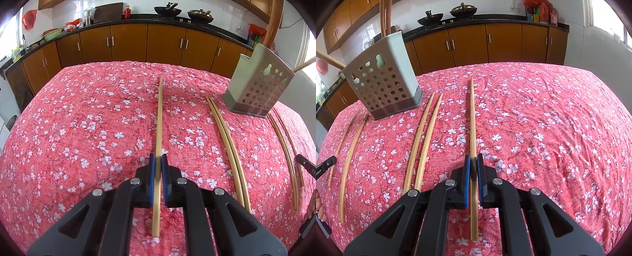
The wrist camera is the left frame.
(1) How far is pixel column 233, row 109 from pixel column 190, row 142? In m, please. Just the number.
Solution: 0.130
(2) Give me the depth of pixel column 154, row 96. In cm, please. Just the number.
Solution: 20.0
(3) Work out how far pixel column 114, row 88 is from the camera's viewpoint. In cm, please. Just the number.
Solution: 20.5
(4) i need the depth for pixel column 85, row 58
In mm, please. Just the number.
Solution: 1054
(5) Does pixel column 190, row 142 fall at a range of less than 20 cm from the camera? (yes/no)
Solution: yes
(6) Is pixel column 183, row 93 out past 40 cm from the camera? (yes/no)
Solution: no
